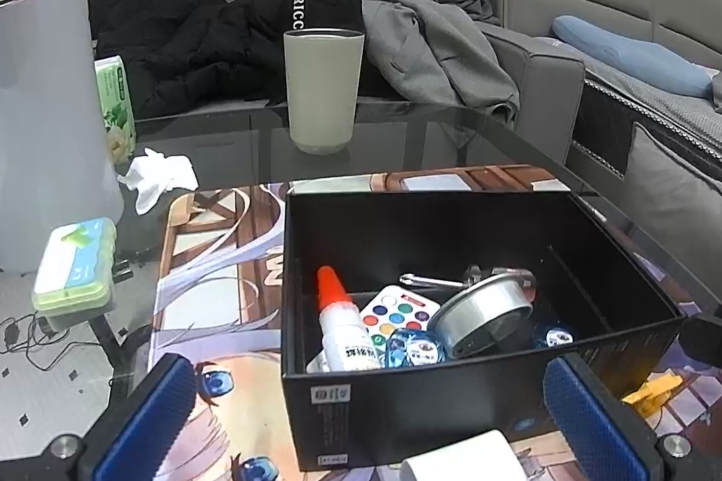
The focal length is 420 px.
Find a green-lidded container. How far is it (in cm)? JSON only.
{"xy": [74, 278], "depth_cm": 19.6}
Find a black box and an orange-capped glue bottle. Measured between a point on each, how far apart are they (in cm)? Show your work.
Black box: pixel (382, 416), depth ≈ 13.8 cm
Orange-capped glue bottle: pixel (348, 348), depth ≈ 18.7 cm
Gap in the image plane ≈ 1.9 cm
Depth gap = 18.7 - 13.8 = 4.9 cm
Total distance = √(gap in the image plane² + depth gap²) = √(1.9² + 4.9²) = 5.3 cm
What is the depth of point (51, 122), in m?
0.225
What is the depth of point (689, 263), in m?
0.549
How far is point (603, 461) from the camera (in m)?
0.071
